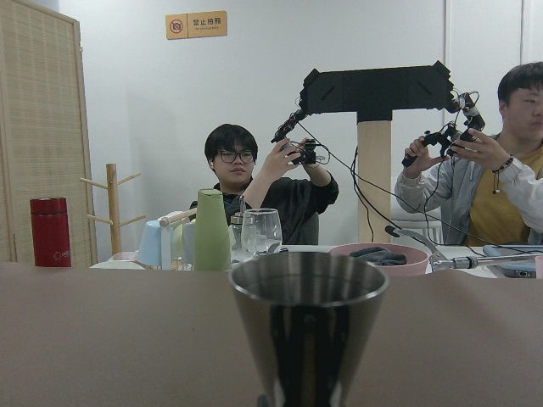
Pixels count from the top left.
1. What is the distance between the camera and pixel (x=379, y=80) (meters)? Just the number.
1.1
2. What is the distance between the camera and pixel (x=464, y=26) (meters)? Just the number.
2.3
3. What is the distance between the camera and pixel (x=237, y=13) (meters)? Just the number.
2.5
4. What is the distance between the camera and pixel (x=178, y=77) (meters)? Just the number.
2.6
